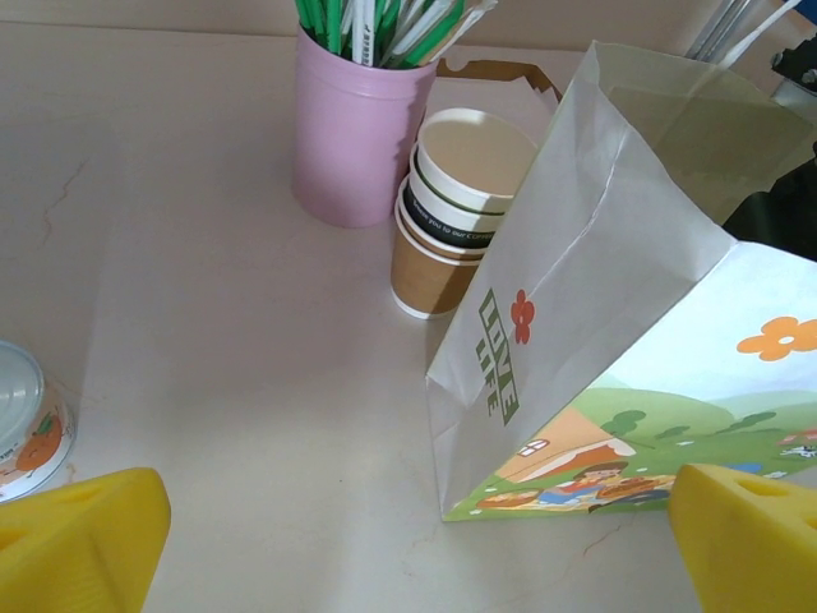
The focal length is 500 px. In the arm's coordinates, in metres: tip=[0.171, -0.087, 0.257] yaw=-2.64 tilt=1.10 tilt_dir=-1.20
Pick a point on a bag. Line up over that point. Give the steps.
Bag: pixel (626, 344)
Where the gripper would land: below the picture
Offset right in the picture ≈ 0.072 m
Offset up in the picture ≈ 0.055 m
Picture right, in the arm's axes = (cos(yaw), sin(yaw)) = (cos(-2.64), sin(-2.64)) = (-0.877, -0.481)
Picture up, in the arm's axes = (-sin(yaw), cos(yaw)) = (0.481, -0.877)
Move = offset right × picture right + offset up × picture up = 0.072 × (-0.877, -0.481) + 0.055 × (0.481, -0.877) = (-0.037, -0.083) m
New position = tip + move = (0.171, -0.087) + (-0.037, -0.083) = (0.134, -0.170) m
Length of the move = √((-0.037)² + (-0.083)²) = 0.091 m
Lined up already (within 0.02 m)? 0.091 ≥ 0.02, so no
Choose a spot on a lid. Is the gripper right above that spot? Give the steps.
Lid: pixel (21, 376)
Where the gripper would land: below the picture
Offset right in the picture ≈ -0.175 m
Offset up in the picture ≈ 0.102 m
Picture right, in the arm's axes = (cos(yaw), sin(yaw)) = (cos(-2.64), sin(-2.64)) = (-0.877, -0.481)
Picture up, in the arm's axes = (-sin(yaw), cos(yaw)) = (0.481, -0.877)
Move = offset right × picture right + offset up × picture up = -0.175 × (-0.877, -0.481) + 0.102 × (0.481, -0.877) = (0.203, -0.005) m
New position = tip + move = (0.171, -0.087) + (0.203, -0.005) = (0.374, -0.092) m
Length of the move = √(0.203² + (-0.005)²) = 0.203 m
Lined up (within 0.02 m)? 0.203 ≥ 0.02, so no
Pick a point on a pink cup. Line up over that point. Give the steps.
Pink cup: pixel (359, 114)
Where the gripper would land: below the picture
Offset right in the picture ≈ -0.011 m
Offset up in the picture ≈ 0.305 m
Picture right, in the arm's axes = (cos(yaw), sin(yaw)) = (cos(-2.64), sin(-2.64)) = (-0.877, -0.481)
Picture up, in the arm's axes = (-sin(yaw), cos(yaw)) = (0.481, -0.877)
Move = offset right × picture right + offset up × picture up = -0.011 × (-0.877, -0.481) + 0.305 × (0.481, -0.877) = (0.156, -0.262) m
New position = tip + move = (0.171, -0.087) + (0.156, -0.262) = (0.327, -0.349) m
Length of the move = √(0.156² + (-0.262)²) = 0.305 m
Lined up already (within 0.02 m)? 0.305 ≥ 0.02, so no
